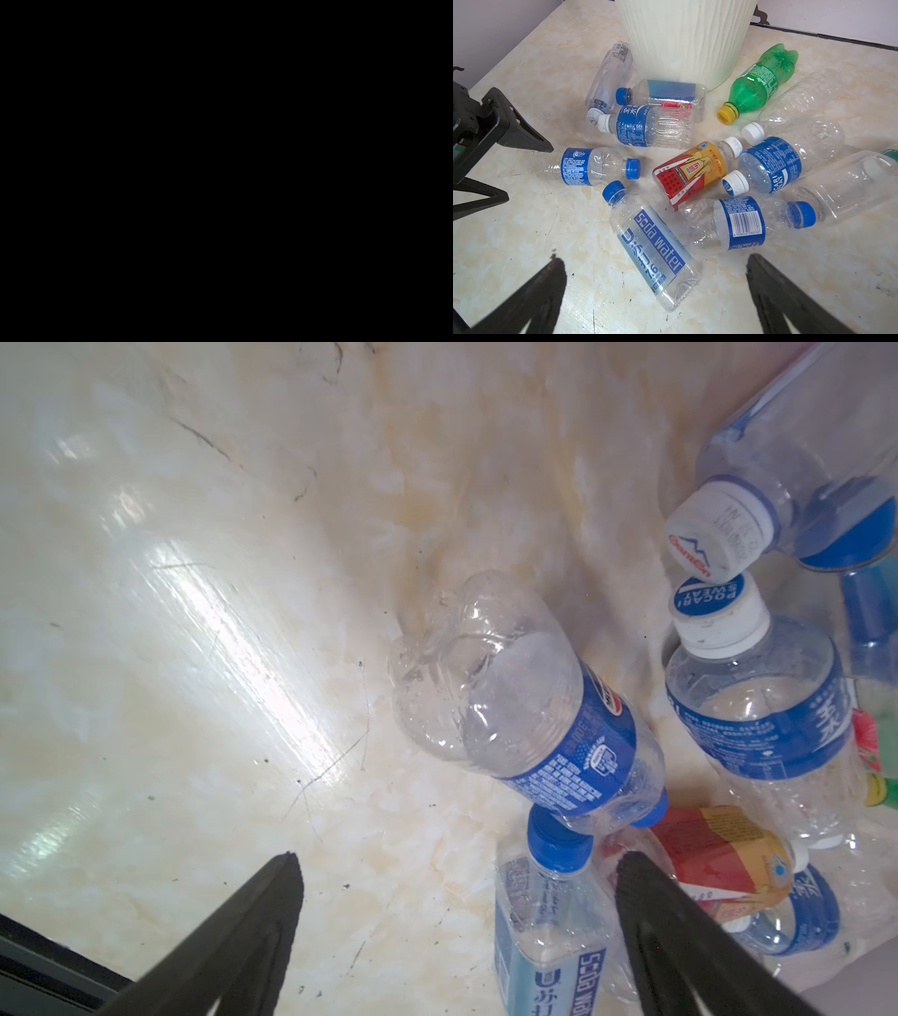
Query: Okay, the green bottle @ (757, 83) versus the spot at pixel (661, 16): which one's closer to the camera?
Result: The spot at pixel (661, 16)
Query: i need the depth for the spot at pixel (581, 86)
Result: ~396 mm
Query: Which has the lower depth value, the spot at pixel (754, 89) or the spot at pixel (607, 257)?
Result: The spot at pixel (607, 257)
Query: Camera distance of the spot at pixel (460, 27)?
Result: ~396 mm
